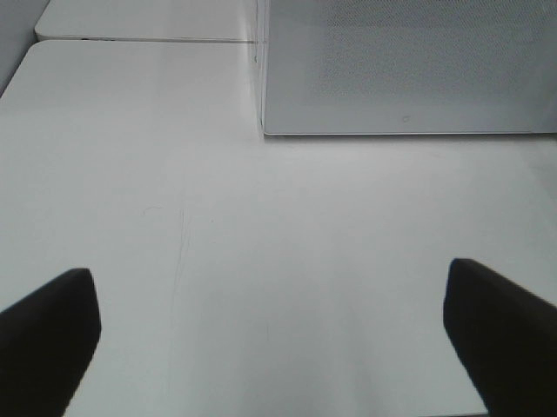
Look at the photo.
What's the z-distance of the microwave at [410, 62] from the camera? about 45.2 cm
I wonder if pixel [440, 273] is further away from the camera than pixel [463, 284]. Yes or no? yes
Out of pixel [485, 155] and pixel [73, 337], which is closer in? pixel [73, 337]
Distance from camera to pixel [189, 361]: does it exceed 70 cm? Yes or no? no
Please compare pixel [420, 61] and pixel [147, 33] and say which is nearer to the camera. pixel [420, 61]
